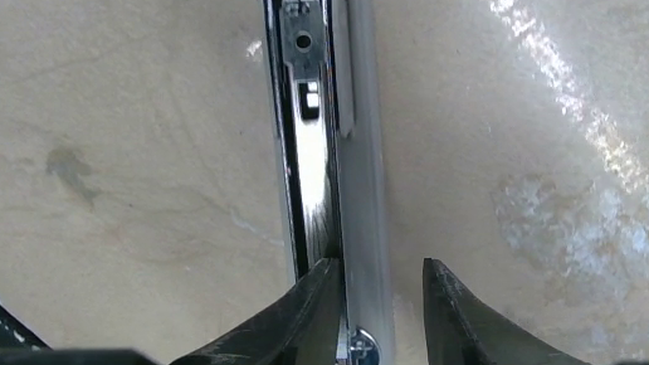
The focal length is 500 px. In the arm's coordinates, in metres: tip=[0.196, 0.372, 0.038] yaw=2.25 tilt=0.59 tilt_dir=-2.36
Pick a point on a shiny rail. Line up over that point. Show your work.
Shiny rail: pixel (303, 102)
Going straight down, the gripper lands at: (386, 245)
Offset right in the picture ~ -0.022 m
Offset up in the picture ~ 0.049 m
Picture right, in the arm's axes = (cos(yaw), sin(yaw)) = (cos(2.25), sin(2.25)) = (-0.628, 0.778)
Picture up, in the arm's axes = (-sin(yaw), cos(yaw)) = (-0.778, -0.628)
Move = offset right * picture right + offset up * picture up = -0.022 * (-0.628, 0.778) + 0.049 * (-0.778, -0.628) = (-0.024, -0.048) m
Target = tip + move = (0.196, 0.372) + (-0.024, -0.048) = (0.172, 0.324) m
Length of the move = sqrt((-0.024)**2 + (-0.048)**2) = 0.054 m
Lined up before moving (within 0.02 m)? 0.054 >= 0.02, so no
